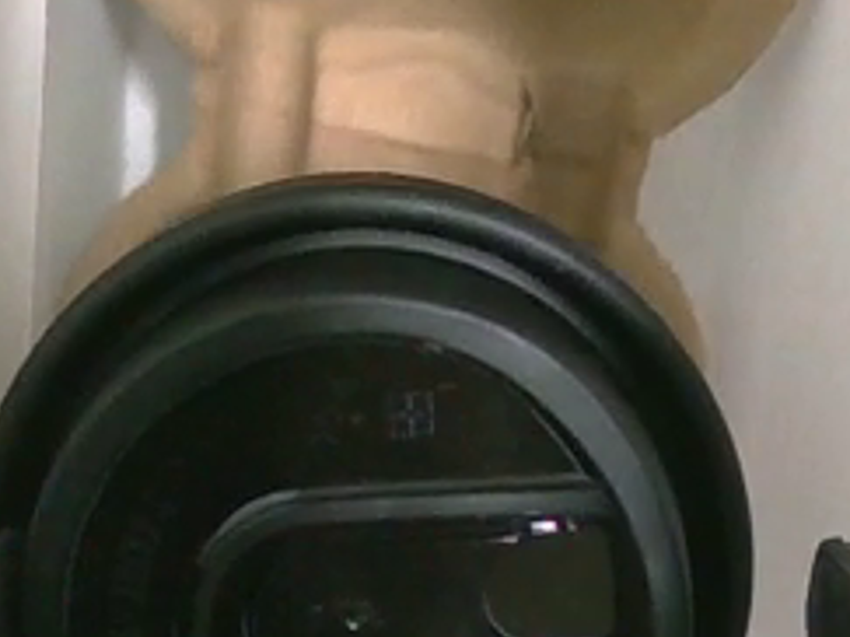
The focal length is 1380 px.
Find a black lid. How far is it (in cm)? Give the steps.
Pixel: (369, 488)
Edges: (21, 633), (739, 479)
Span in the image = √((739 − 21)² + (633 − 479)²) = 734 px
Real span ≈ 7.5 cm
Depth = focal length × real span ÷ span in the image = 1380 × 7.5 ÷ 734 = 14.1 cm
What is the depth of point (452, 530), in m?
0.134
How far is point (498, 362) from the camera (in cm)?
13.1
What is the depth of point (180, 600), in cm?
13.6
